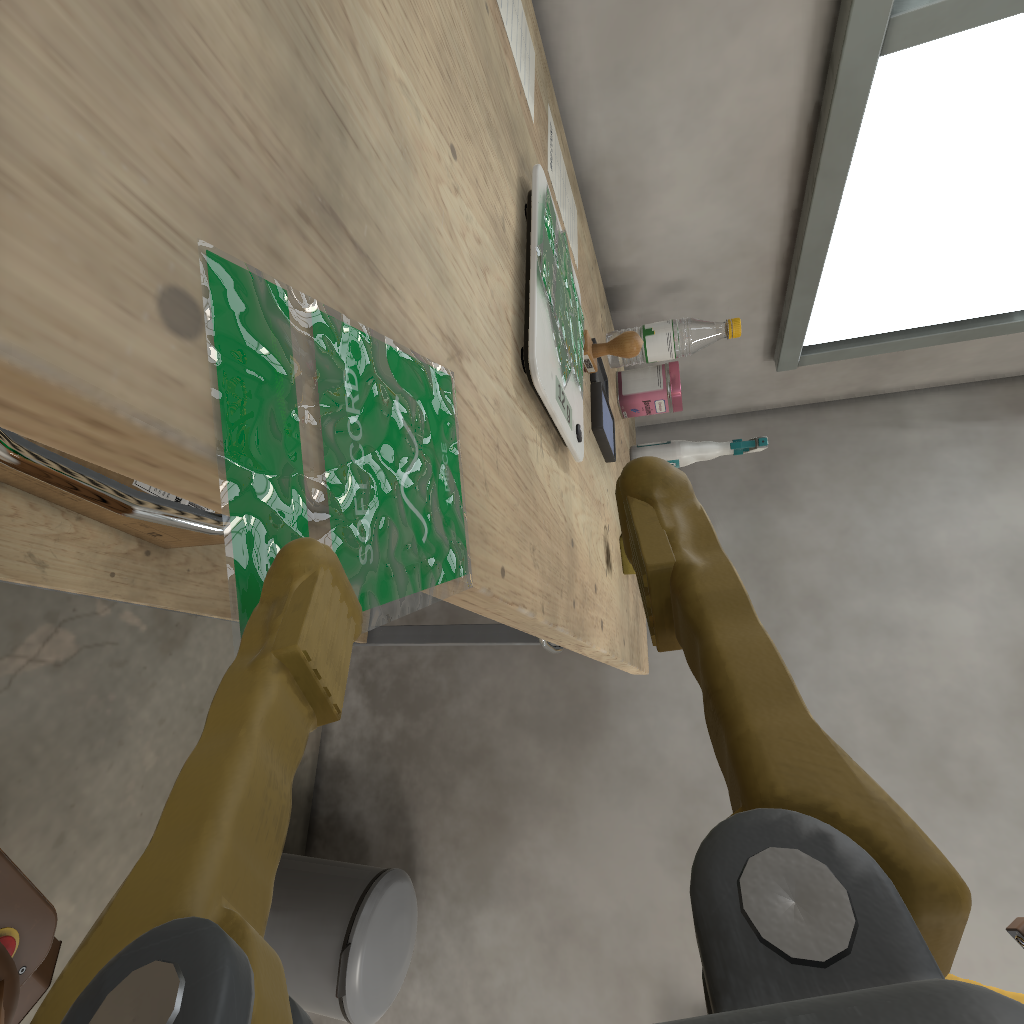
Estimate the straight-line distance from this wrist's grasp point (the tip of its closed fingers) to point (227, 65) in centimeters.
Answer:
15.7

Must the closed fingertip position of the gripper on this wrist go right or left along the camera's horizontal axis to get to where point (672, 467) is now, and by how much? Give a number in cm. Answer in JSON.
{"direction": "right", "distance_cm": 4.4}

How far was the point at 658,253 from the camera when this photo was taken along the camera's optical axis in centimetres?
88.4

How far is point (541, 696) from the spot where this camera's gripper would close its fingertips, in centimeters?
124.2

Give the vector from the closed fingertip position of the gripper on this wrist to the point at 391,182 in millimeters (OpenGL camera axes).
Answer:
(-47, 157, -102)

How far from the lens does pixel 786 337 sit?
1.015 meters

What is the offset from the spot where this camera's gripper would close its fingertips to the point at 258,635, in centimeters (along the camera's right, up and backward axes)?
(-4.5, -1.6, 2.6)

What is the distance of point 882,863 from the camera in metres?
0.051

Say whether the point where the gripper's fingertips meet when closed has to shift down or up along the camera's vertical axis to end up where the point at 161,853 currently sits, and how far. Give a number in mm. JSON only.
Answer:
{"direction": "down", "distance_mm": 35}

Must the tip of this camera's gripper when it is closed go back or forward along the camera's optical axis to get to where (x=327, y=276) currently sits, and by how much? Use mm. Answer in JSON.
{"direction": "forward", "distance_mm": 52}

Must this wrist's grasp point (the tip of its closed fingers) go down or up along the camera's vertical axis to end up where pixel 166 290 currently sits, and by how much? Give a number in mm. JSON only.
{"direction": "up", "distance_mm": 63}

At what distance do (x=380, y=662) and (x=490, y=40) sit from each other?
136.3 cm

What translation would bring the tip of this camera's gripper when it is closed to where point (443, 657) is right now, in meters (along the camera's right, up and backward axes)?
(-0.175, -0.379, -1.276)

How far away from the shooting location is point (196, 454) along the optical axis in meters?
0.134

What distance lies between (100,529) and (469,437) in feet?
2.278

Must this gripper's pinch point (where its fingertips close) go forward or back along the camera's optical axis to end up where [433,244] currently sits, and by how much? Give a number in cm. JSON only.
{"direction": "forward", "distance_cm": 13.9}

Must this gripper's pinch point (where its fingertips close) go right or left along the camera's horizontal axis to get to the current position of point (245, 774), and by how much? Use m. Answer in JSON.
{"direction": "left", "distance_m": 0.033}

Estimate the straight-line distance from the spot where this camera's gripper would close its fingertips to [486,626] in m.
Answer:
1.090

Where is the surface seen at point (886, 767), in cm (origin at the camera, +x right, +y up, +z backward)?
(73.1, -49.9, -103.2)

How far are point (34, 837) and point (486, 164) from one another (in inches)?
45.06
